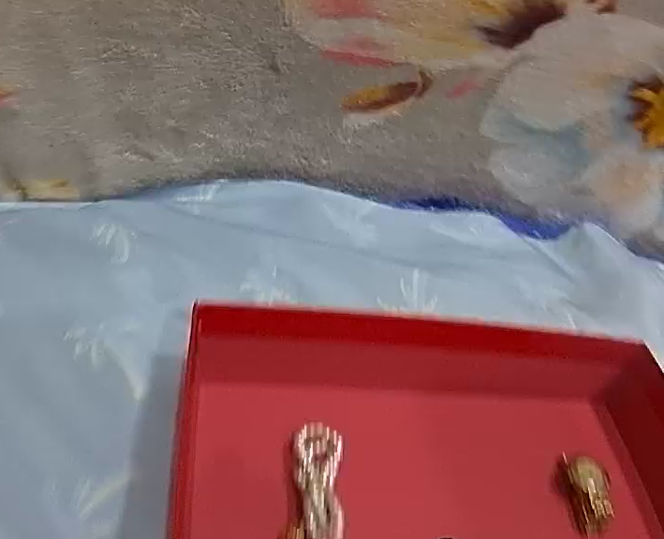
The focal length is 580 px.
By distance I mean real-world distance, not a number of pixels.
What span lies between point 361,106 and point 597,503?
0.266 m

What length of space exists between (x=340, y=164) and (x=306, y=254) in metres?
0.091

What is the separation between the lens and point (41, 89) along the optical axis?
32.9 cm

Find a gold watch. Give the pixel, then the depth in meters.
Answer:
[585,494], 0.236 meters

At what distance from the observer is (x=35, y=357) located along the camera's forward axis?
0.807ft

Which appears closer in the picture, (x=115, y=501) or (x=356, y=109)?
(x=115, y=501)

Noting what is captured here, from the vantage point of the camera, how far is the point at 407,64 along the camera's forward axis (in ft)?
1.113

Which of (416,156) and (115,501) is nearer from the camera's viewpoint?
(115,501)

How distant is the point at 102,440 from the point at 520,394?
0.212 m

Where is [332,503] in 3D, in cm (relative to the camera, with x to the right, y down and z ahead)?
(0.1, 9.0, 21.1)

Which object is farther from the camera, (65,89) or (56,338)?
(65,89)

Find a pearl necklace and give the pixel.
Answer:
[317,494]

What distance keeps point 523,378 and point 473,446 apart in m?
0.050

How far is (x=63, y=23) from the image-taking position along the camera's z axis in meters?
0.302

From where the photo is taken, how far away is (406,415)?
10.64 inches

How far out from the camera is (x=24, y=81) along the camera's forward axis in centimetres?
32.3

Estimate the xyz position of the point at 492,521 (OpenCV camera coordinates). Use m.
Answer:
(0.073, 0.106, 0.228)

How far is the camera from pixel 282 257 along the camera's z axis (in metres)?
0.327

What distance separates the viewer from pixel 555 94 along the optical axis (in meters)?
0.348
